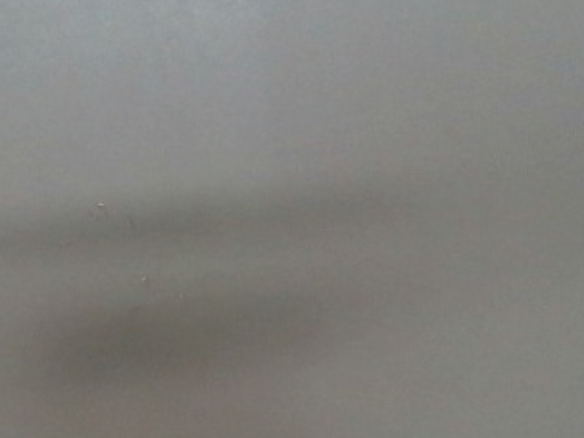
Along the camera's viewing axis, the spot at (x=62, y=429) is 57.9 cm out.
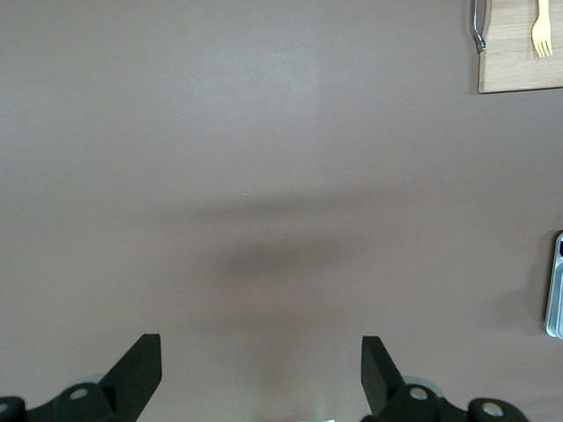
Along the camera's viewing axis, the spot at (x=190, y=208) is 56.6 cm out.
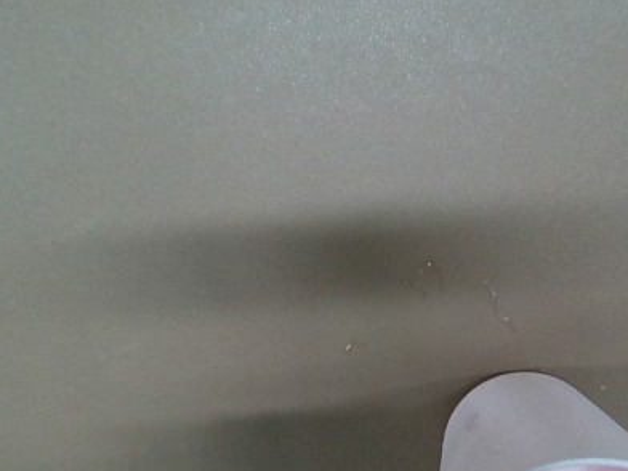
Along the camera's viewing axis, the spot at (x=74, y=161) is 22.0 cm out.
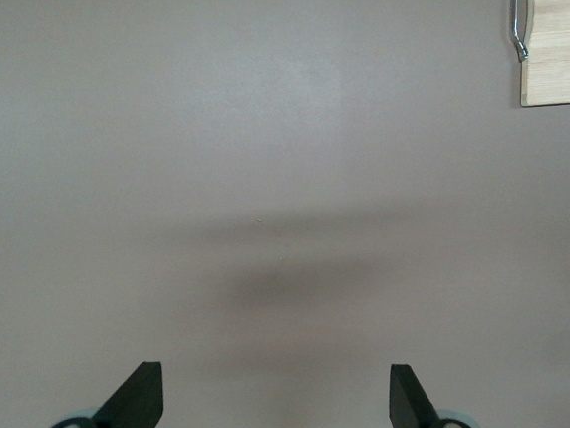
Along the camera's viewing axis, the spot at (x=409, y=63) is 51.8 cm out.
